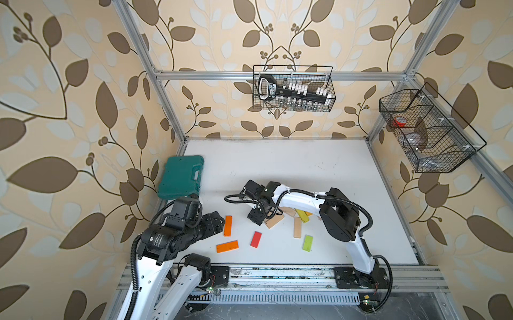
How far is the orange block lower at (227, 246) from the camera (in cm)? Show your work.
Opposite edges: (216, 249), (238, 244)
Physical size ≈ 9.2 cm
Size in pixels = √((238 − 216)² + (249 − 244)²) = 23 px
Focal length ≈ 200 px
Depth = focal length × physical size / size in pixels = 200 × 9.2 / 23 = 80.0 cm
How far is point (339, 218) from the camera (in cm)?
52.0
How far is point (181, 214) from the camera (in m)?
0.494
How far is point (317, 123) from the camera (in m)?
1.181
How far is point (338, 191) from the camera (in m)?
0.549
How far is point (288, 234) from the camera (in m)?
0.860
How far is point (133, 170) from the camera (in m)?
0.821
